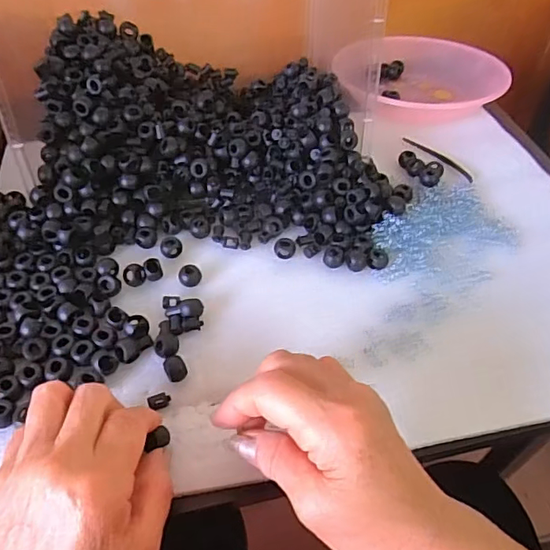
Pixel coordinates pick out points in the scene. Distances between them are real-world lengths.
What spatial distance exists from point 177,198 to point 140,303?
11.1 centimetres

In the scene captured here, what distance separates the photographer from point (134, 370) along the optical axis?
1.139 feet

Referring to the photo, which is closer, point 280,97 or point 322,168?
point 322,168

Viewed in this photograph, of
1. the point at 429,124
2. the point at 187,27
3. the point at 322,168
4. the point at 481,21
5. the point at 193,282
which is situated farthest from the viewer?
the point at 481,21

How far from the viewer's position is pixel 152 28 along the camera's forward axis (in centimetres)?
48.4

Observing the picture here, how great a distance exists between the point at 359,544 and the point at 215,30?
0.46 meters

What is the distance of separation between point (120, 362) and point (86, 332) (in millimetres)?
36

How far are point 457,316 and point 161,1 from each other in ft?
1.27

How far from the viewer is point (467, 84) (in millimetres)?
573

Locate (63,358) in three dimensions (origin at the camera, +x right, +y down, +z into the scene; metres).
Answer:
(-0.143, 0.056, 0.341)

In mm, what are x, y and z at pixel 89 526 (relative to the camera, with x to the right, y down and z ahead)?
(-82, 112, 224)

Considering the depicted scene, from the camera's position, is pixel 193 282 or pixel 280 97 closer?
pixel 193 282

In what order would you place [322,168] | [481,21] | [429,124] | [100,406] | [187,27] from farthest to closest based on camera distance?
[481,21], [429,124], [187,27], [322,168], [100,406]

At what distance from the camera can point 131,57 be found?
465 mm

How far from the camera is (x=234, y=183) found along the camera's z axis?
1.487 feet

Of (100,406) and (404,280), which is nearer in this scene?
(100,406)

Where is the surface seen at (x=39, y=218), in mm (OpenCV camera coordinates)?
(-191, -46, 409)

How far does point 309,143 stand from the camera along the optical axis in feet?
1.46

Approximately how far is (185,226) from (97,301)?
3.98 inches

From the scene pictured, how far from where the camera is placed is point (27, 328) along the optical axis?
0.35m

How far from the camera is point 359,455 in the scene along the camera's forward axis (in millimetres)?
224

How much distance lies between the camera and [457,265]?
410 mm

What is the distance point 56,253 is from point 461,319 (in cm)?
31.7
